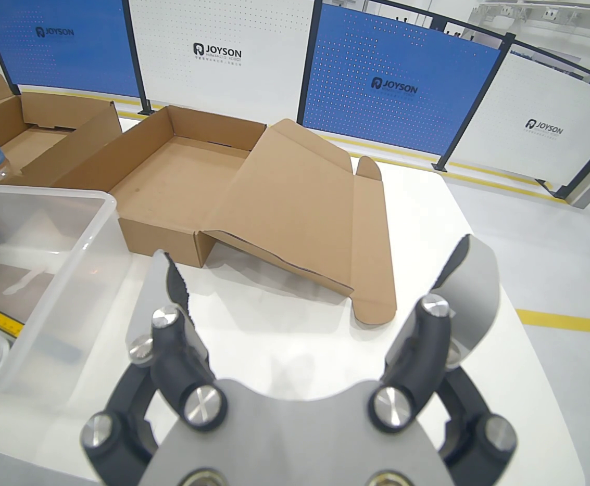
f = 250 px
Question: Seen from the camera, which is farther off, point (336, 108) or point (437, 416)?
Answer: Point (336, 108), it's more distant.

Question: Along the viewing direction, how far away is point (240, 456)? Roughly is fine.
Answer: The camera is 0.05 m from point (240, 456).

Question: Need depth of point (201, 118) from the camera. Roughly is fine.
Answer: Approximately 0.51 m.

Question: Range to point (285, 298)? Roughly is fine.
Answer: Approximately 0.32 m.

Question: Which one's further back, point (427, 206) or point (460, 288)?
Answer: I think point (427, 206).

